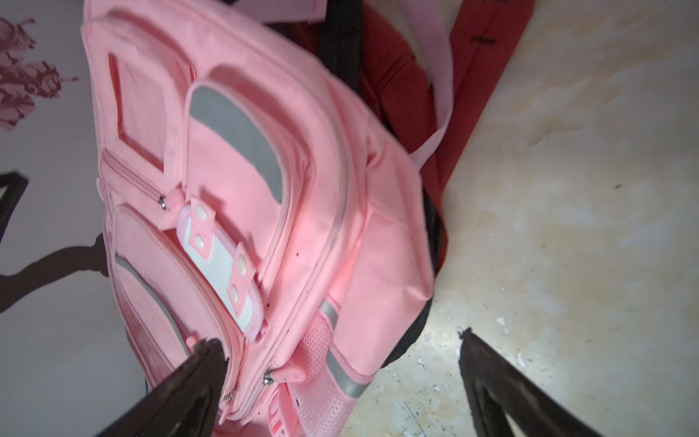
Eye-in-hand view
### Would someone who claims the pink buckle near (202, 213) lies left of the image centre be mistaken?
No.

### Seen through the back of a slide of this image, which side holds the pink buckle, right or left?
Right.

